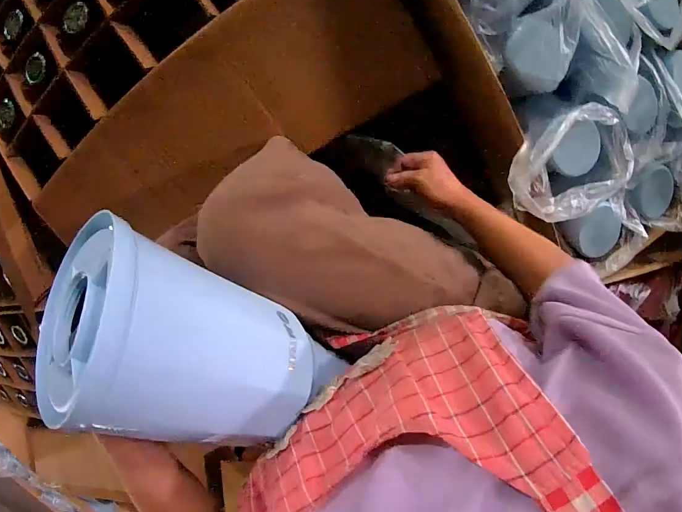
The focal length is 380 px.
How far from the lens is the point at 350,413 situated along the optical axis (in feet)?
0.806

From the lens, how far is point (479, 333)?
0.796 ft

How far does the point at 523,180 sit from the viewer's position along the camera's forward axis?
405 mm

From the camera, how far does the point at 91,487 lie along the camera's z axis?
70.8 cm

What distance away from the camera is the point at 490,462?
166 mm

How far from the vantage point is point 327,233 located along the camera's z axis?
1.008 feet

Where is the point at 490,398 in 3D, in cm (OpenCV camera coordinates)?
(8.5, 8.2, 19.5)

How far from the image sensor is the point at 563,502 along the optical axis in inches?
5.15

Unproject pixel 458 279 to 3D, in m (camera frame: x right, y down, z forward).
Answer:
(0.117, 0.023, 0.365)

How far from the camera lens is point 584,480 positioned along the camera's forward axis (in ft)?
0.436

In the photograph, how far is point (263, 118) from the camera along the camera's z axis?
1.559 ft

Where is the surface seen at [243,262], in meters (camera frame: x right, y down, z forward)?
(-0.077, 0.005, 0.297)
